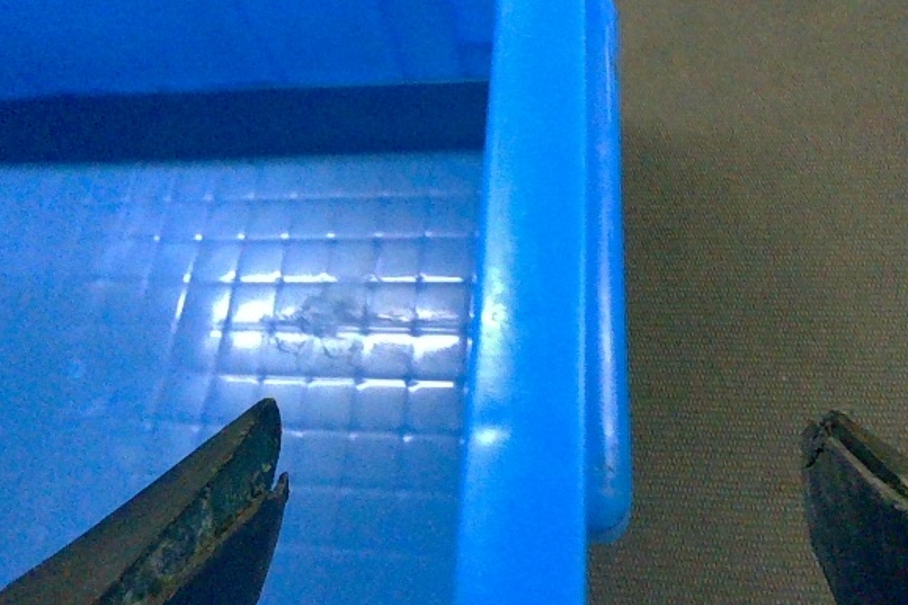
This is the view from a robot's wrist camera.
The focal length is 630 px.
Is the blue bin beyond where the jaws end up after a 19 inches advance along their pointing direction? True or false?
false
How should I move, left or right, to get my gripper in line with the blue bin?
left
